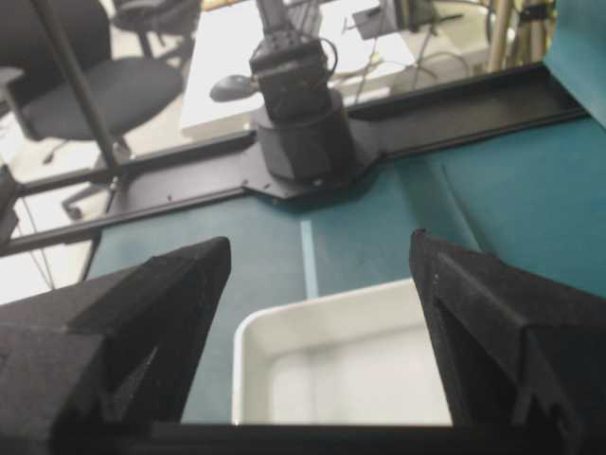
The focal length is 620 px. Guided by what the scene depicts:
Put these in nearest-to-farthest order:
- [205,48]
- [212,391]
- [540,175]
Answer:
[212,391]
[540,175]
[205,48]

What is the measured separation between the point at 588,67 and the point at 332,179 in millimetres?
411

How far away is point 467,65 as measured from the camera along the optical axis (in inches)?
55.20

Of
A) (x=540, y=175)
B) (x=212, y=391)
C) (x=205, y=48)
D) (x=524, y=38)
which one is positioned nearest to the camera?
(x=212, y=391)

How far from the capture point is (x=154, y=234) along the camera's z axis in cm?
83.6

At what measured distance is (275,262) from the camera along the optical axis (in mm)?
720

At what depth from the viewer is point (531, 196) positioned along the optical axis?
726 mm

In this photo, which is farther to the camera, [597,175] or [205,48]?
[205,48]

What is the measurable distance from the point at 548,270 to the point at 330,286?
22.3 cm

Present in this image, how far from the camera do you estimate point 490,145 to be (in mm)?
838

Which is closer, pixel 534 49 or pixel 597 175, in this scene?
pixel 597 175

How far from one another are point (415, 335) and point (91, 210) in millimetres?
612

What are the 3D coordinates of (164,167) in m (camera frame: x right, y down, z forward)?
(-0.223, -0.115, 1.019)

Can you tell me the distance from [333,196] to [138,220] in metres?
0.28

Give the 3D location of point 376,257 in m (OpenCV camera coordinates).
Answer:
(0.086, 0.023, 0.689)

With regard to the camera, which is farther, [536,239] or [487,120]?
[487,120]

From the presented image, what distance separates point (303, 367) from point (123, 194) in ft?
1.72

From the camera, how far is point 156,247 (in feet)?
2.66

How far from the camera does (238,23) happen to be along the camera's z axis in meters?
2.05

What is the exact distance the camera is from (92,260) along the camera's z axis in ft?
2.75

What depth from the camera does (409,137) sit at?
3.003ft

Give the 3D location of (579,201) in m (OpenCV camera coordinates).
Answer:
(0.318, -0.040, 0.699)

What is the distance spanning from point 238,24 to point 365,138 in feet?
4.32
